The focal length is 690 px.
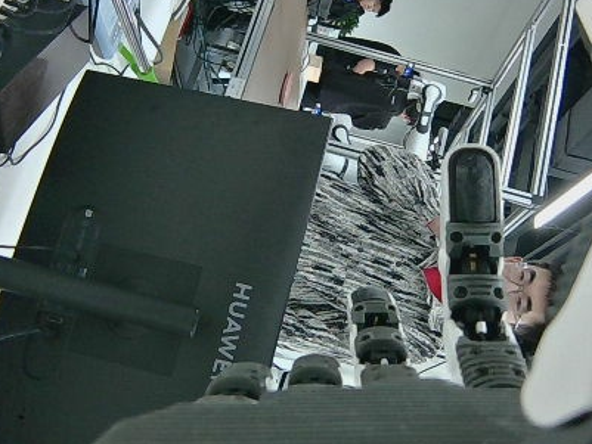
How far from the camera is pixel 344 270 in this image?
1552 millimetres

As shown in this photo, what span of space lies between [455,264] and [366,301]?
0.035m

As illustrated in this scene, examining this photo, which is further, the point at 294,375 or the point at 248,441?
the point at 294,375

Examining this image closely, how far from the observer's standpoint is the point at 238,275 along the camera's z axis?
755mm

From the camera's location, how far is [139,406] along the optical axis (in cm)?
73.6

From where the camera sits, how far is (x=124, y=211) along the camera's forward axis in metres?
0.785

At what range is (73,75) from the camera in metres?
0.889

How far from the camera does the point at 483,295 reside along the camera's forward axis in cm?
20.8

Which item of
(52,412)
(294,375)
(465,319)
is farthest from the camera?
(52,412)

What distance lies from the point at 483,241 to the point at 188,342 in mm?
566

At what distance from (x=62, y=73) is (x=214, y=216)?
0.276 meters

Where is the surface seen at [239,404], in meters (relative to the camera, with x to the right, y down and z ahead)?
(-0.009, 0.029, 0.111)

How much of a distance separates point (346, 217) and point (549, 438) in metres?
1.504

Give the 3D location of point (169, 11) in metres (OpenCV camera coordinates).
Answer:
(-0.260, -0.432, 1.398)

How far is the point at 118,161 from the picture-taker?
80.3cm

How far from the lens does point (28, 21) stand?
800 mm

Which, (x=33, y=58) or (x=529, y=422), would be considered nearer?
(x=529, y=422)

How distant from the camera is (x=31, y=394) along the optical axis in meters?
0.753

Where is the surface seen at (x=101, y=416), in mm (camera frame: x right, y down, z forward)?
(-205, 205, 738)

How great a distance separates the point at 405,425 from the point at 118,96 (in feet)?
2.557

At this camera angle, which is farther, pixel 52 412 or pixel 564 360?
pixel 52 412

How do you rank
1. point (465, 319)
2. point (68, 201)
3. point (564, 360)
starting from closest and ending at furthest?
1. point (564, 360)
2. point (465, 319)
3. point (68, 201)
